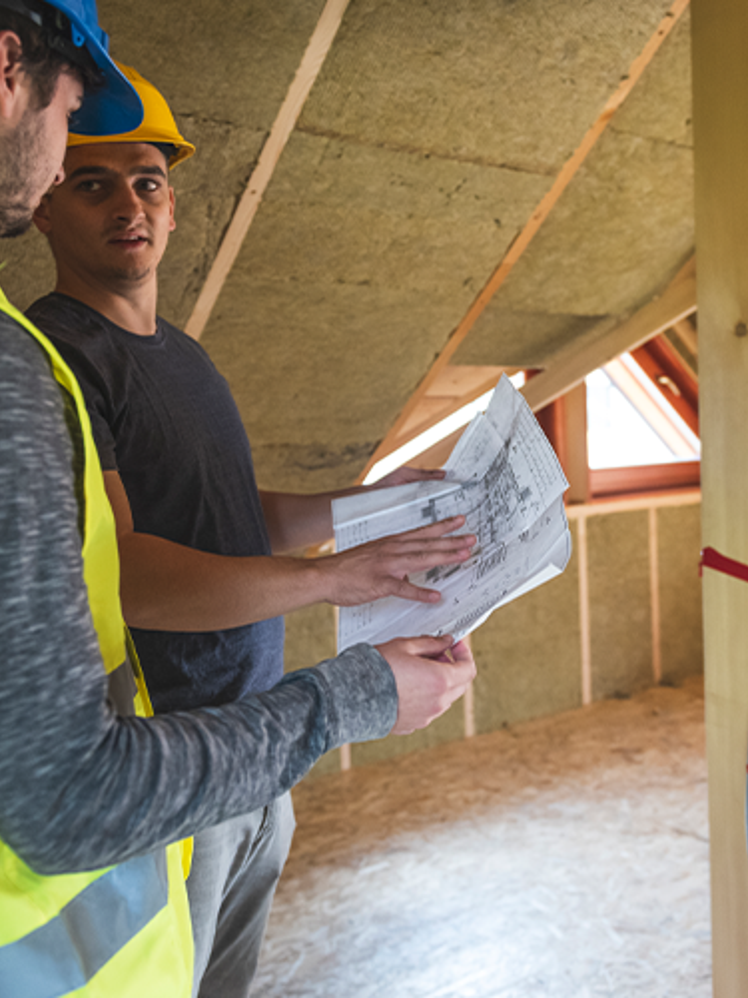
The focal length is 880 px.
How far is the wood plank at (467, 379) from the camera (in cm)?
348.0
